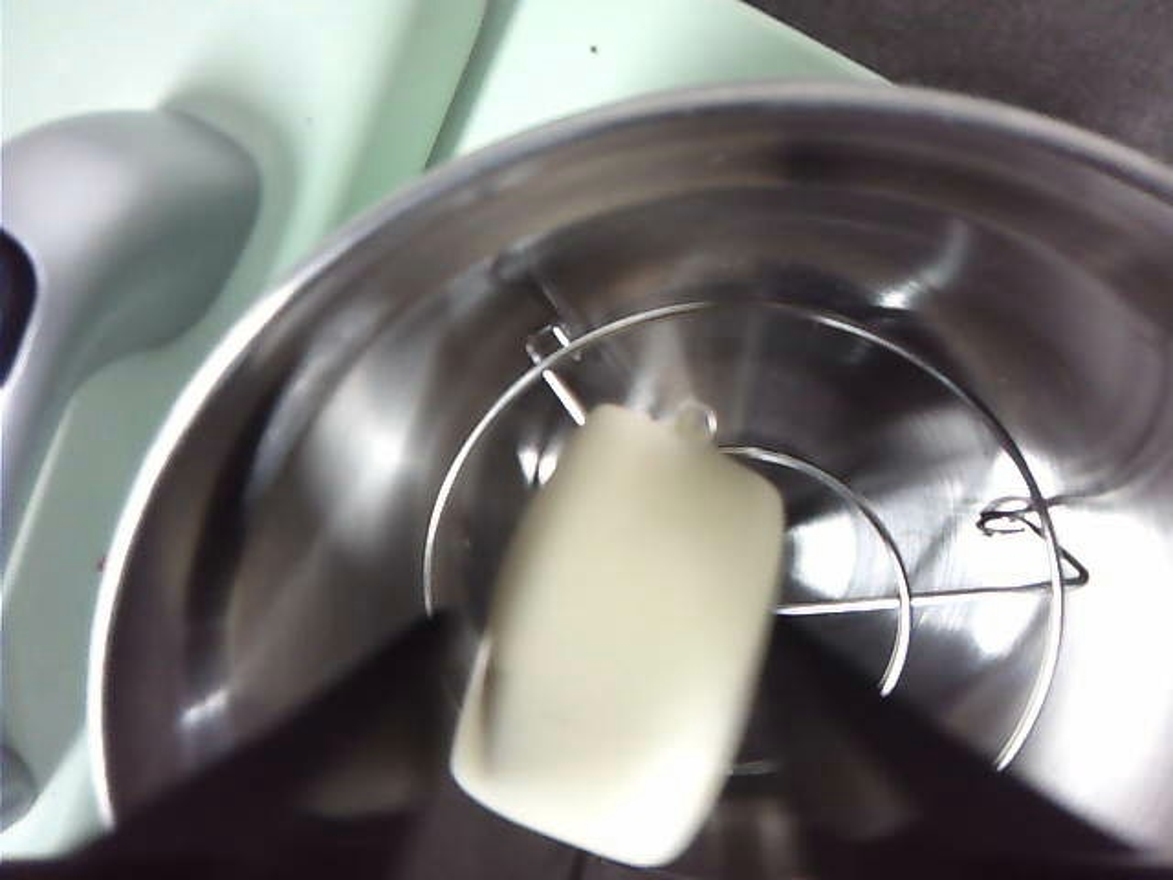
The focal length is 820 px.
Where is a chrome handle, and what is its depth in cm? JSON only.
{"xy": [110, 239], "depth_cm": 10.9}
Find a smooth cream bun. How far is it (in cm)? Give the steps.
Location: (624, 605)
Endpoints: (495, 585), (762, 666)
Apparent size = √((762 − 495)² + (666 − 585)²) = 279 px
True size ≈ 3.5 cm
Depth = focal length × true size ÷ apparent size = 820 × 3.5 ÷ 279 = 10.3 cm
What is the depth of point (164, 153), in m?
0.12
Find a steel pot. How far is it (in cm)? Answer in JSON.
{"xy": [275, 404], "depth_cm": 10.2}
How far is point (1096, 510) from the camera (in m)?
0.13
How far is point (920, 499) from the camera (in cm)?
14.1
